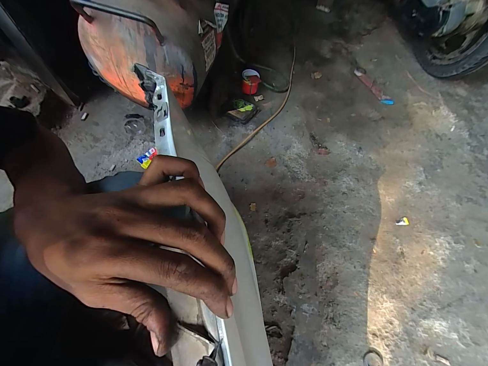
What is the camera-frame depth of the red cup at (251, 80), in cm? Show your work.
Edges: (250, 69), (250, 95)
Real size across the view ~ 11.1 cm
Size in the image = 95 - 69 = 26 px
Focal length ~ 210 px
Depth = focal length * real size / size in the image = 210 * 11.1 / 26 = 89.7 cm
